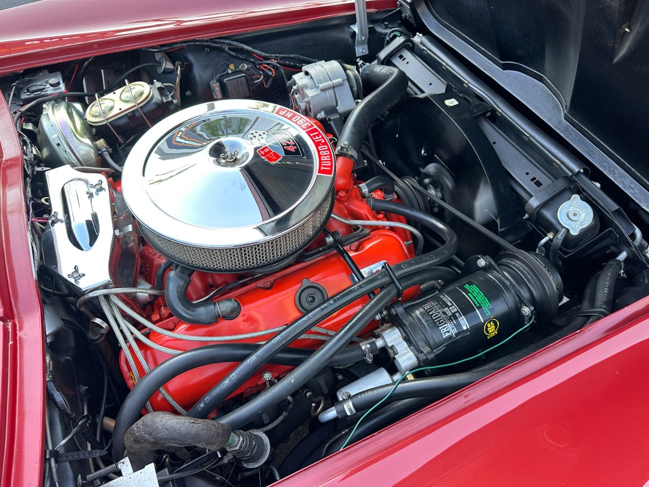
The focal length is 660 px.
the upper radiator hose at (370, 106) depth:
49.0 inches
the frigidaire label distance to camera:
39.6 inches
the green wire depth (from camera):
39.4 inches
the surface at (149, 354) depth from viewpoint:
39.5 inches
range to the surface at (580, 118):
44.0 inches
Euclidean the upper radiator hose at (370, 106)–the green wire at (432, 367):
20.2 inches
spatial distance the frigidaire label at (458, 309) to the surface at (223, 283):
14.8 inches
